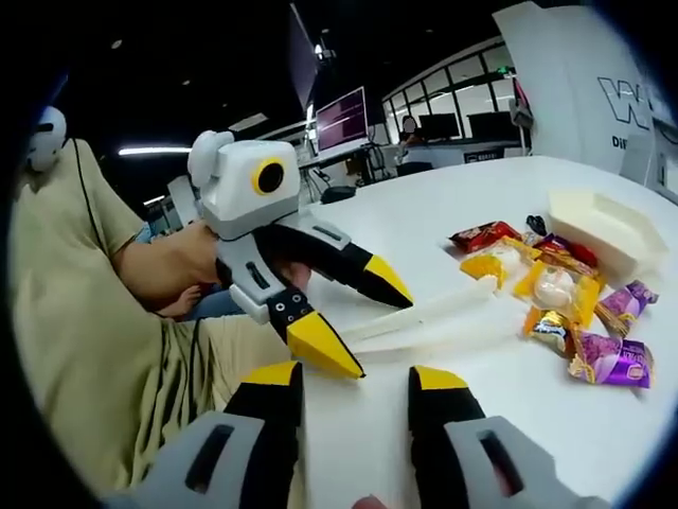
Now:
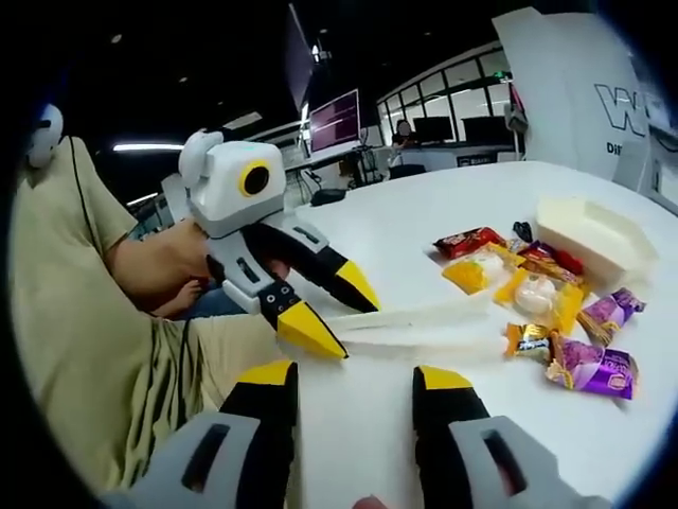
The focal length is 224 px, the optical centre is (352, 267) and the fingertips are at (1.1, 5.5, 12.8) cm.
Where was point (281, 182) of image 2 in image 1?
[295, 180]
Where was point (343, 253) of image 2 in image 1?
[367, 249]
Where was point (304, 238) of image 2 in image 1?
[325, 236]
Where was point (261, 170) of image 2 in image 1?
[275, 167]
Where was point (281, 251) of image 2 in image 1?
[300, 252]
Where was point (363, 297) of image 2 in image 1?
[395, 289]
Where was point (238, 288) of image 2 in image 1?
[246, 295]
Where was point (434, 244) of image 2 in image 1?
[450, 238]
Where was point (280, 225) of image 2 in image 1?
[297, 225]
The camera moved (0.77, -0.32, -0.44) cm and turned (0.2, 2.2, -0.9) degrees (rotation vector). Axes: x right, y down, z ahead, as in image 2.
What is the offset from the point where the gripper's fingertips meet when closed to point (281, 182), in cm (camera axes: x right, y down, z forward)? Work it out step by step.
Match in image 1: (295, 180)
Lens distortion: small
Without the rotation = (295, 180) rotated by (-0.2, -2.2, 0.9) degrees = (287, 179)
Disparity in x = 287 - 281 = 6 px, too small to triangulate
Depth ~ 16.8 cm
Right of the camera ~ -5.8 cm
Down from the camera ~ -6.9 cm
From the fingertips = (right, down, depth) - fingertips = (-5.8, -6.9, 16.8) - (1.1, 5.5, 12.8) = (-6.9, -12.4, 4.0) cm
If I closed now, would that point be between the fingertips? no
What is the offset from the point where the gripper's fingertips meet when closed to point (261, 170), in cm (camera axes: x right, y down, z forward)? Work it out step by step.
Match in image 1: (275, 167)
Lens distortion: too large to triangulate
Depth ~ 14.1 cm
Right of the camera ~ -6.6 cm
Down from the camera ~ -7.0 cm
From the fingertips = (right, down, depth) - fingertips = (-6.6, -7.0, 14.1) - (1.1, 5.5, 12.8) = (-7.7, -12.5, 1.3) cm
If I closed now, would that point be between the fingertips? no
